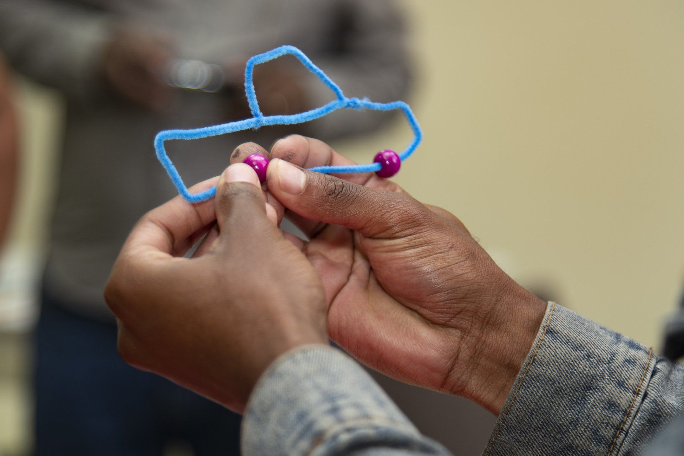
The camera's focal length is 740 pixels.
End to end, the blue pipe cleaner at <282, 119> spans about 10.4 cm.
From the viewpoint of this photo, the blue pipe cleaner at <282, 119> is 30.5 cm away.
